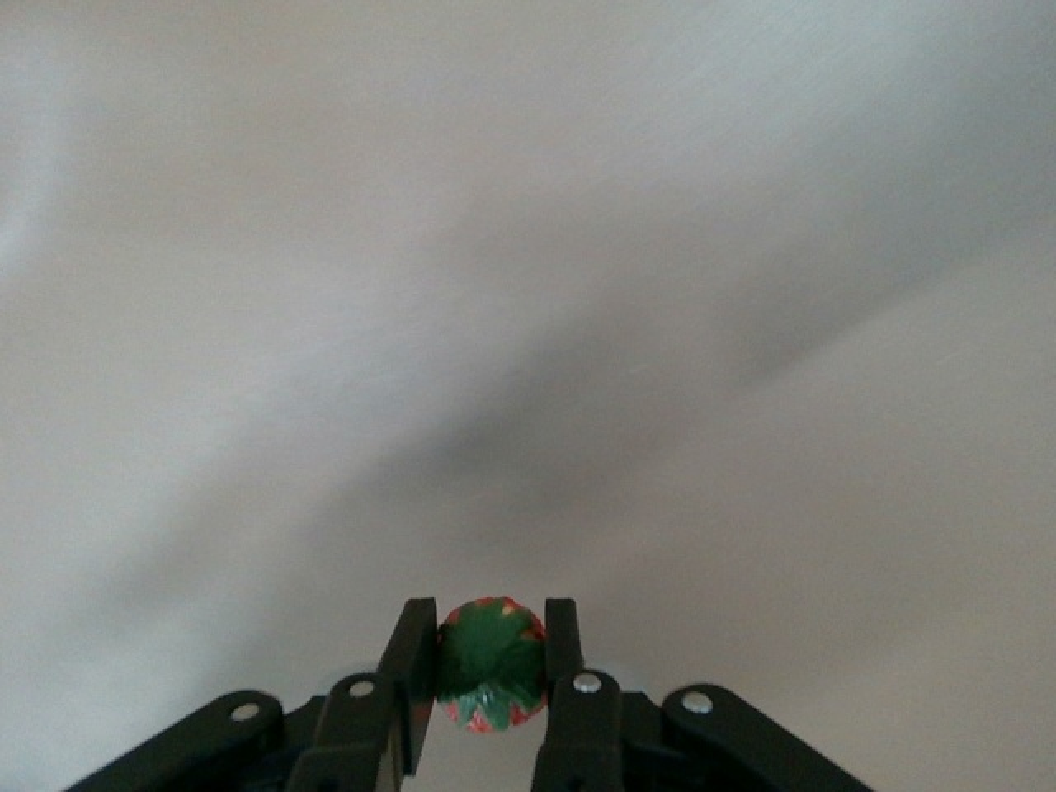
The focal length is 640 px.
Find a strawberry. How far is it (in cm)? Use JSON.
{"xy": [489, 662], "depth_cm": 14.4}
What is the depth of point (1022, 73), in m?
0.215
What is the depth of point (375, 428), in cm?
31.7
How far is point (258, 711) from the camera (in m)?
0.107
